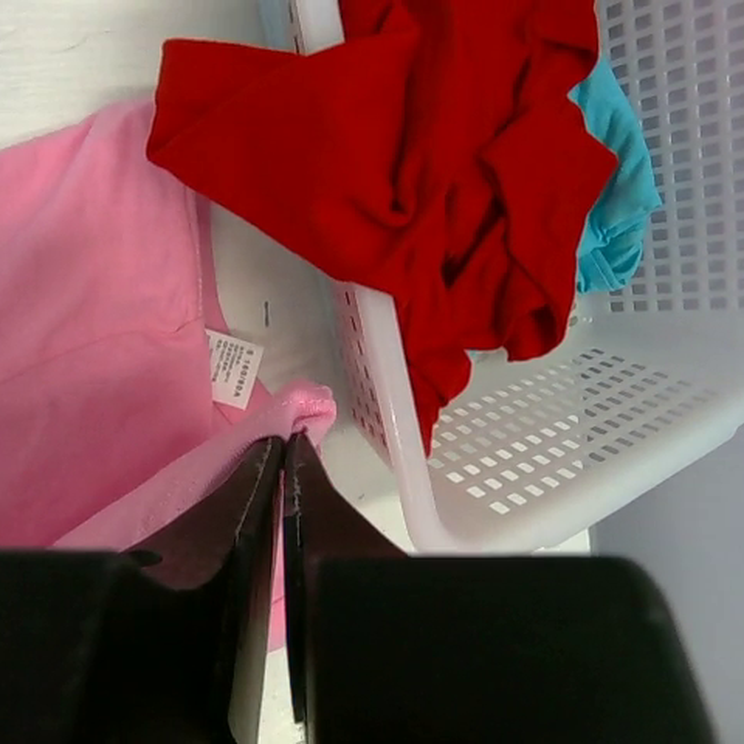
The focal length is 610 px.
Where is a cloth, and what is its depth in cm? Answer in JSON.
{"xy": [609, 254], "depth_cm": 36.4}
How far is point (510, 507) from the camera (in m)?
0.259
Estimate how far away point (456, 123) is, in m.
0.185
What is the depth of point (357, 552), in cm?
8.0
